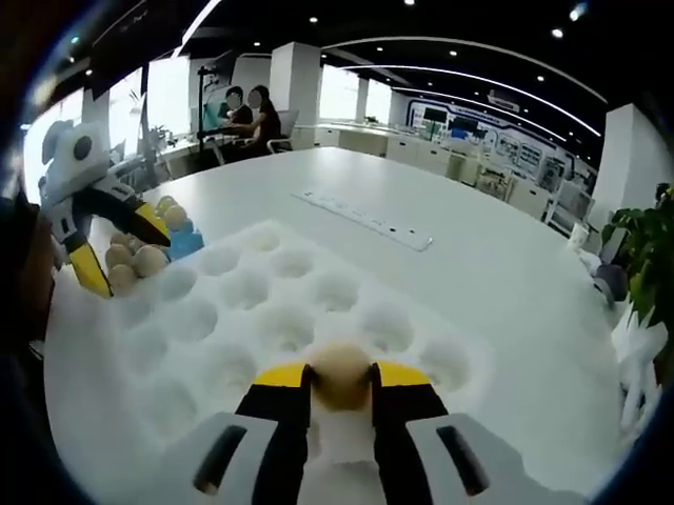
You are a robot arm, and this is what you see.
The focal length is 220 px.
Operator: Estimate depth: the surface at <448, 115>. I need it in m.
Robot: I'd say 4.024 m.
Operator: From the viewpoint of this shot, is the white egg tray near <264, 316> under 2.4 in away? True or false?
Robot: false
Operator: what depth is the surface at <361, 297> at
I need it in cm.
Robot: It's 17.8 cm away.
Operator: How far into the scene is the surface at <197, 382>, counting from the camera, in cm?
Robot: 10.3 cm or so.
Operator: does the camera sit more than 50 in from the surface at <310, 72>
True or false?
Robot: true
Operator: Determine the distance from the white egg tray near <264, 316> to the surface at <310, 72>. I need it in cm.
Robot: I'd say 470.3 cm.
